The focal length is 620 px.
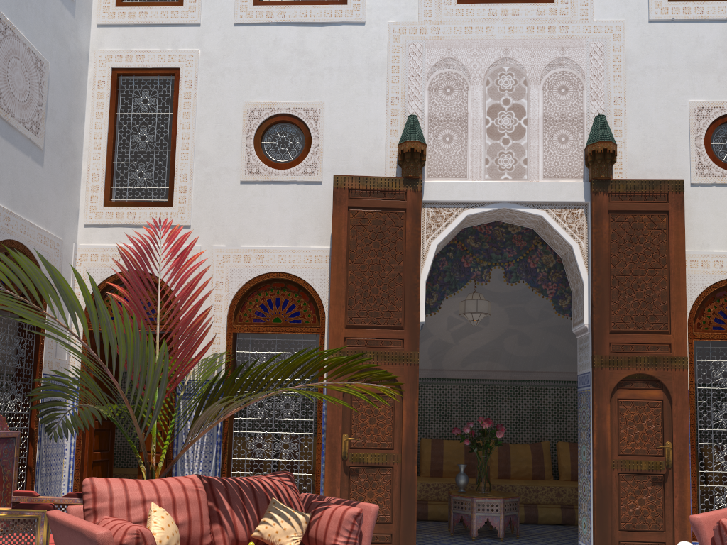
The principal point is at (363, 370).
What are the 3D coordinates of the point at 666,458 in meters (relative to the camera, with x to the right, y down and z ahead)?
(1.85, 0.53, 3.81)

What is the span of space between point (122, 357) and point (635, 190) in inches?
127

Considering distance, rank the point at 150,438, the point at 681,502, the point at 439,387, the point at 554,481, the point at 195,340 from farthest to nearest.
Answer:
the point at 439,387
the point at 554,481
the point at 150,438
the point at 681,502
the point at 195,340

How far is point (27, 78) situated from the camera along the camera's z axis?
3.56m

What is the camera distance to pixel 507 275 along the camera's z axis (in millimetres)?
4287

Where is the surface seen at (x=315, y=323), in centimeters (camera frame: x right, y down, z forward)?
(-31, -31, 406)

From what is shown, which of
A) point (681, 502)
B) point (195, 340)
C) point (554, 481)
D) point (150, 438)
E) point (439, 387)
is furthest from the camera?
point (439, 387)

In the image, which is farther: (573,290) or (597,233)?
(573,290)

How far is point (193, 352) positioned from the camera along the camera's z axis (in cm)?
312

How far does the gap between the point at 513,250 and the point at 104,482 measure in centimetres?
300

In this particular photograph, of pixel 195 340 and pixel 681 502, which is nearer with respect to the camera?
pixel 195 340

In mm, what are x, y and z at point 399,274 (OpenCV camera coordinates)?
(229, -611, 3967)

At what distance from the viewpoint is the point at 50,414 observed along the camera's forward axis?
3.73 m

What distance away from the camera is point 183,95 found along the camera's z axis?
421 cm

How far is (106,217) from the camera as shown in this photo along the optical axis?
416 cm

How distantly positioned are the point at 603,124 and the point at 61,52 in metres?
3.47

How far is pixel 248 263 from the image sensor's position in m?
4.09

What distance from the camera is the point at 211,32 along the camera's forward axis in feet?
13.9

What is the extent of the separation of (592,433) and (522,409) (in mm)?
2352

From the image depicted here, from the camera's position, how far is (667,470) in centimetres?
380

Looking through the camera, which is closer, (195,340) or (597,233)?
(195,340)

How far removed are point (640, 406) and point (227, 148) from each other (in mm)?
3151

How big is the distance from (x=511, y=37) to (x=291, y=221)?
1.91 metres
